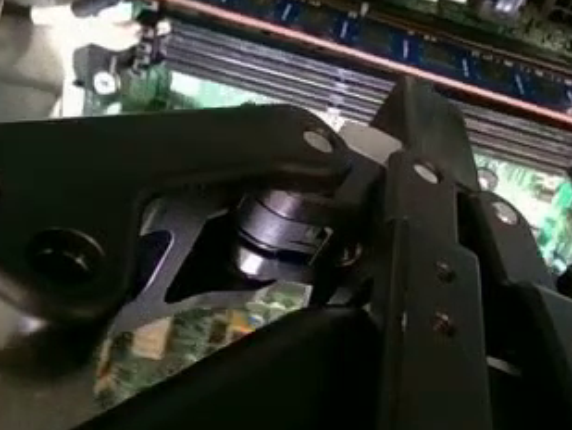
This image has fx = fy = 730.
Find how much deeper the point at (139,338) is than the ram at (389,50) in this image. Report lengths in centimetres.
9.2

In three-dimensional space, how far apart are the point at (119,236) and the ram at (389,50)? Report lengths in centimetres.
11.6

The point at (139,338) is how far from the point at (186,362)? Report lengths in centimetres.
2.3

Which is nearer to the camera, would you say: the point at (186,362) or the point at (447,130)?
point at (447,130)

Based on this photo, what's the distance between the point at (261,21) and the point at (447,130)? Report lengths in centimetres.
5.7

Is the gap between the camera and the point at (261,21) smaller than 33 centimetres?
yep

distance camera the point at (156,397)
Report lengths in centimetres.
7.1

